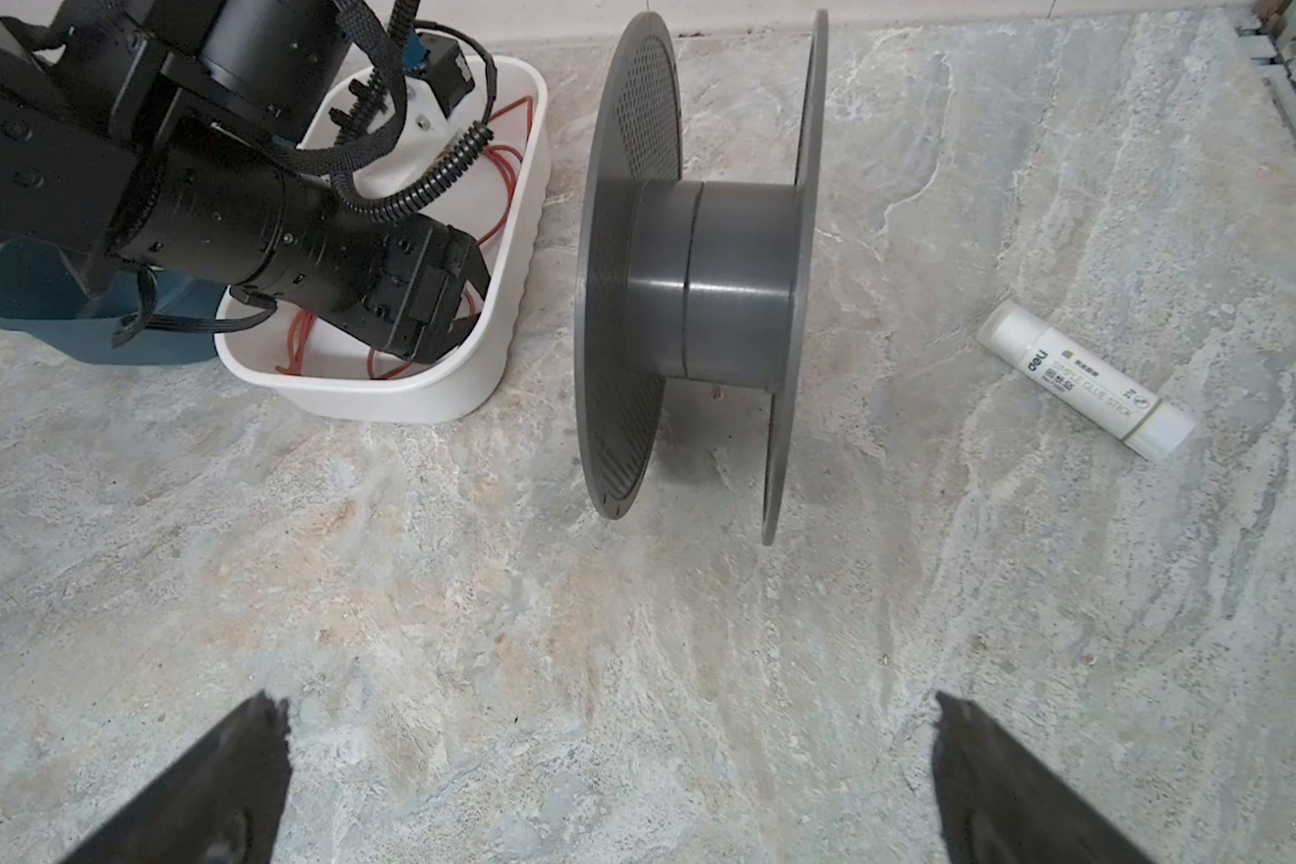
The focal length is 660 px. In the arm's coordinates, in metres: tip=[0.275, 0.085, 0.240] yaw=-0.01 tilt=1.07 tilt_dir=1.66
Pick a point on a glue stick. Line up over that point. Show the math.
Glue stick: pixel (1089, 380)
Spot straight below the gripper: (684, 806)
Error right in the image ≈ 0.210 m
Error up in the image ≈ 0.160 m
Image right, in the arm's axes = (cos(yaw), sin(yaw)) = (cos(-0.01), sin(-0.01)) = (1.000, -0.010)
Image up, in the arm's axes = (-sin(yaw), cos(yaw)) = (0.010, 1.000)
Move = error right × image right + error up × image up = 0.210 × (1.000, -0.010) + 0.160 × (0.010, 1.000) = (0.212, 0.158) m
New position = tip + move = (0.275, 0.085) + (0.212, 0.158) = (0.487, 0.243) m
Length of the move = √(0.212² + 0.158²) = 0.264 m
Lined up already (within 0.02 m)? 0.264 ≥ 0.02, so no
